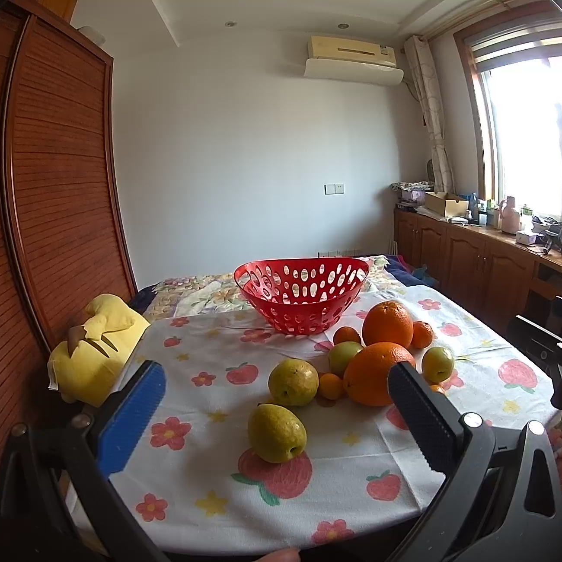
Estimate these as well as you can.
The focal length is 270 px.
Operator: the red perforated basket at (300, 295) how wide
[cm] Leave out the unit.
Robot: 17
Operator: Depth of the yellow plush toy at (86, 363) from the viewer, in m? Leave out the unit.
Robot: 0.48
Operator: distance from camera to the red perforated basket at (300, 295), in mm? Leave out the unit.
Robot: 578
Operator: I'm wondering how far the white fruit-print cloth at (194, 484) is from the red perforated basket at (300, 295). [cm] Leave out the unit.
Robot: 44
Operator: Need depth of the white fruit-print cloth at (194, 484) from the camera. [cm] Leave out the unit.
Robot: 20
